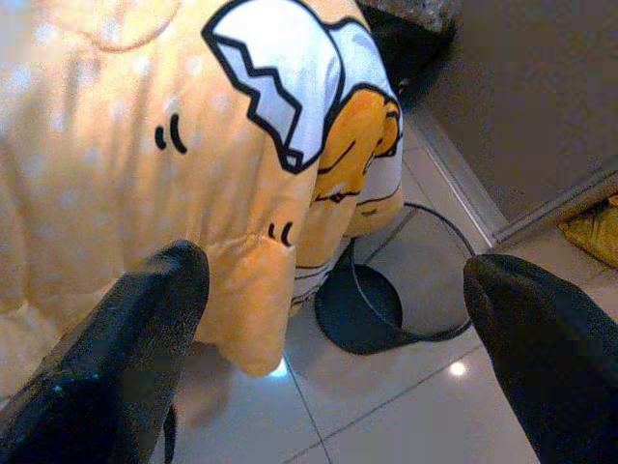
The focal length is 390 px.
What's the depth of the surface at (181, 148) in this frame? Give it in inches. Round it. 9
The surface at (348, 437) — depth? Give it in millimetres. 740
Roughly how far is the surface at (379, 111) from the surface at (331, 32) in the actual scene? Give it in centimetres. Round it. 8
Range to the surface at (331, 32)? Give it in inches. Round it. 10
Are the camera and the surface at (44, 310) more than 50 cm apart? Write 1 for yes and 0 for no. 0
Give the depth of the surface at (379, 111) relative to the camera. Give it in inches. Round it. 13
